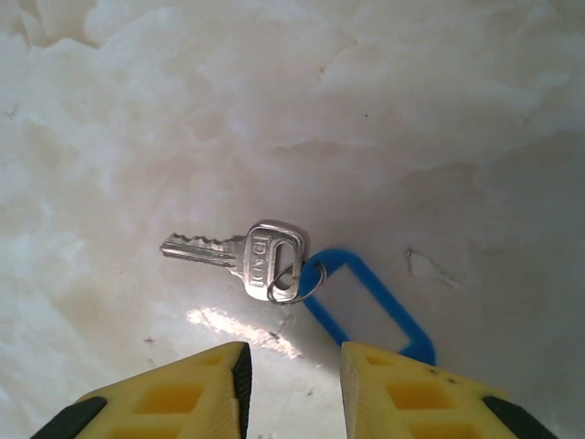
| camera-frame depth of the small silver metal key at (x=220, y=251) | 12.1 cm |
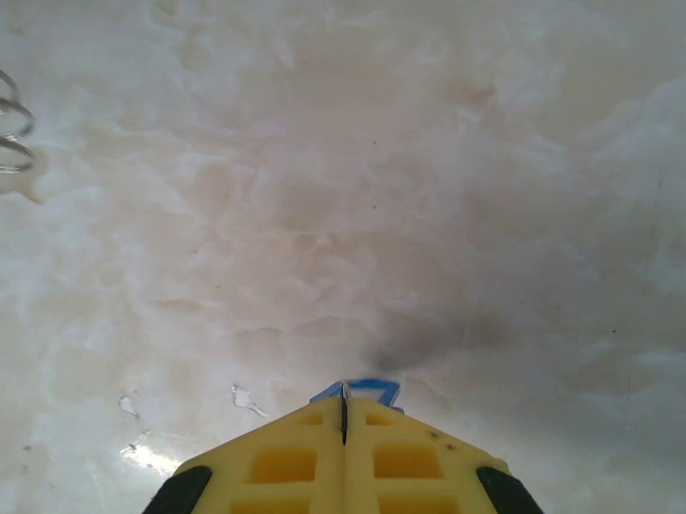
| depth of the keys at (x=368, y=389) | 15.8 cm |
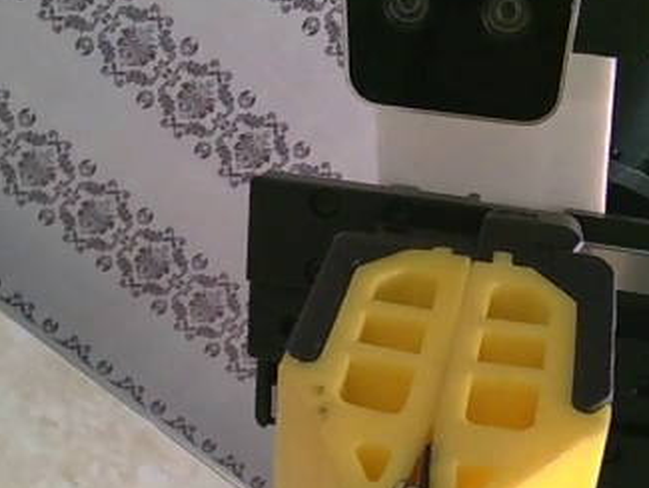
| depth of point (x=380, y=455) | 10.9 cm |
